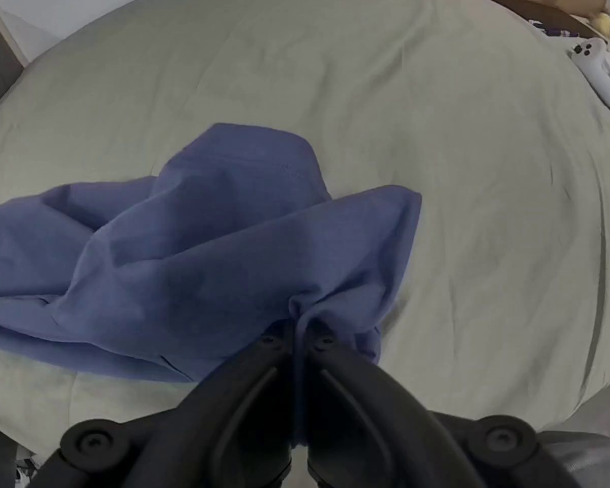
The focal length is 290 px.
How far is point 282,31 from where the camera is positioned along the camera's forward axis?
0.293 metres

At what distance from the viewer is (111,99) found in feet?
0.932

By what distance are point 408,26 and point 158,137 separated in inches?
12.61

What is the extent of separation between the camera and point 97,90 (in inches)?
12.10

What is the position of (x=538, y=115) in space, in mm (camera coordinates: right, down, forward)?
(219, -109, 190)

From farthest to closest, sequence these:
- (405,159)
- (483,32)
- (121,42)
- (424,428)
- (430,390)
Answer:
1. (121,42)
2. (483,32)
3. (405,159)
4. (430,390)
5. (424,428)

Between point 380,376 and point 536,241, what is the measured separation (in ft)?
0.494

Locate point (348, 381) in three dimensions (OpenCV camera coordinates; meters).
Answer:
(0.012, 0.038, 0.074)

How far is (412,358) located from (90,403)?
0.201 meters

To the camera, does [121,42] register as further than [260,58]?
Yes

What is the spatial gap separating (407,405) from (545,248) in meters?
0.156

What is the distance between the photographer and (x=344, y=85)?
22.7 centimetres

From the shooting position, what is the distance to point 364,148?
0.634ft

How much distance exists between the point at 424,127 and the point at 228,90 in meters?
0.185

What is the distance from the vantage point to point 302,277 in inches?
4.95

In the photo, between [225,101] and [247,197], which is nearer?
[247,197]

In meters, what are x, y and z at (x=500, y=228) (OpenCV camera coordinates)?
(0.123, -0.006, 0.155)

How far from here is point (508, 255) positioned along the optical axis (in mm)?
147

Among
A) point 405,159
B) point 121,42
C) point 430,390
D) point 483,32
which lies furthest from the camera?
point 121,42

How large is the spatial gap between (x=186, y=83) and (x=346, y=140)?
0.663 ft

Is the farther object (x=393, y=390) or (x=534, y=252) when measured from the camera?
(x=534, y=252)

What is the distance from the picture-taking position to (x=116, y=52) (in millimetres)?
370

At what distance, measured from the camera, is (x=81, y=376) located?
145mm
